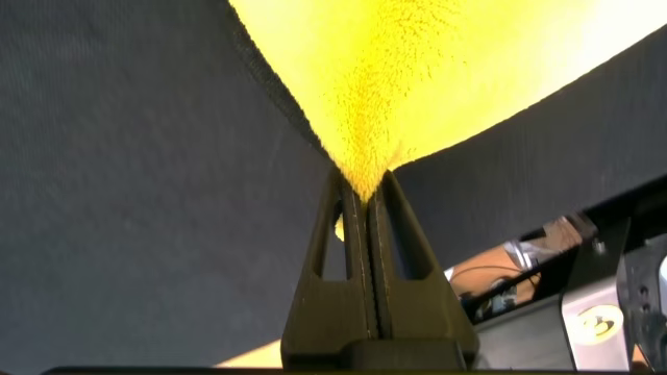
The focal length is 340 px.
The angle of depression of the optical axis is 55°.
